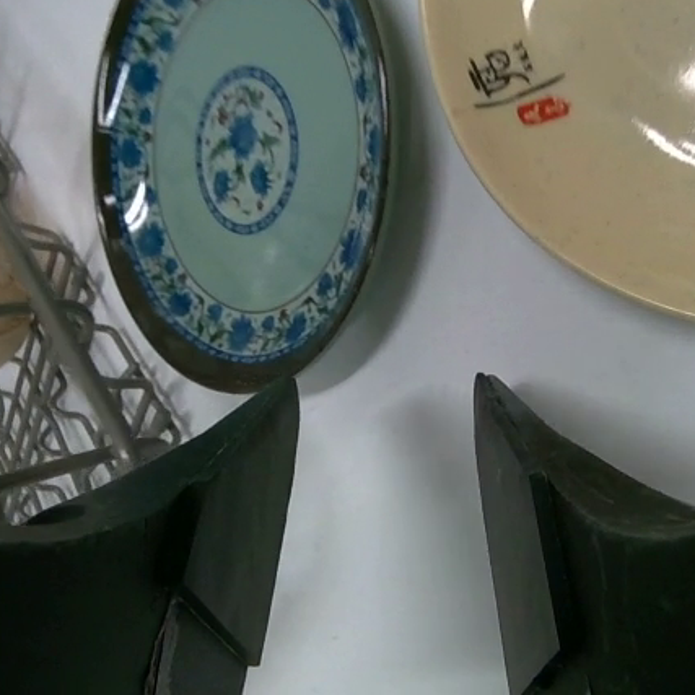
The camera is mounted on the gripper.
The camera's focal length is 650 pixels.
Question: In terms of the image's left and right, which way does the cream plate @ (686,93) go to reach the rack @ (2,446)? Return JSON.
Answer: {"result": "left"}

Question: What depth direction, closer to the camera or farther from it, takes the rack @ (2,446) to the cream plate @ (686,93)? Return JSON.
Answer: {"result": "closer"}

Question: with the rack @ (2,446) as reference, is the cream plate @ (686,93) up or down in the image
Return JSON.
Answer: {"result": "up"}

